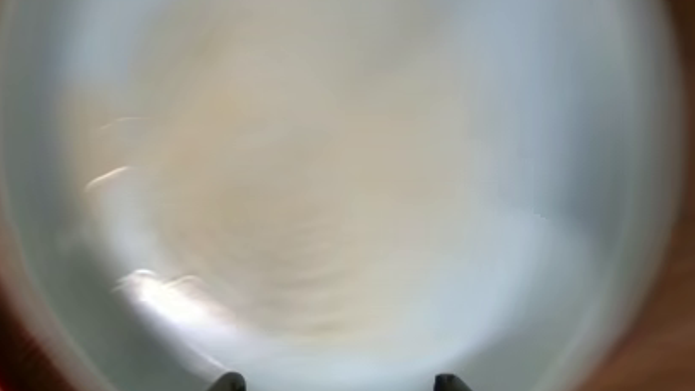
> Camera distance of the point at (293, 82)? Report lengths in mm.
163 millimeters from the camera.
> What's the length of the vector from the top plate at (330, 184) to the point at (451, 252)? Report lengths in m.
0.040 meters or so.
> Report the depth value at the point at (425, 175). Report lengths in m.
The depth is 0.154 meters.
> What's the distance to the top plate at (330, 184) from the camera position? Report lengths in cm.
About 16.3 centimeters from the camera.
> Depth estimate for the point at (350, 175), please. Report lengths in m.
It's 0.161 meters away.
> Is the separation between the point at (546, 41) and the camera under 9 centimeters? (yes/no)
No
